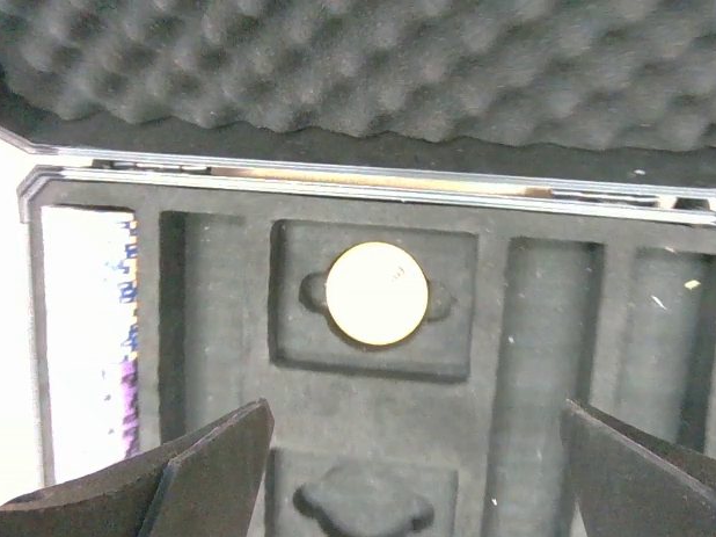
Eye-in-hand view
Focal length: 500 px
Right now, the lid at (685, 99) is 6.0in from the gripper tips.
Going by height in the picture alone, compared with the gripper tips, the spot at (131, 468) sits lower.
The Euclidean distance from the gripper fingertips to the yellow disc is 3.9in.
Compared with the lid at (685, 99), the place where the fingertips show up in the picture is lower.
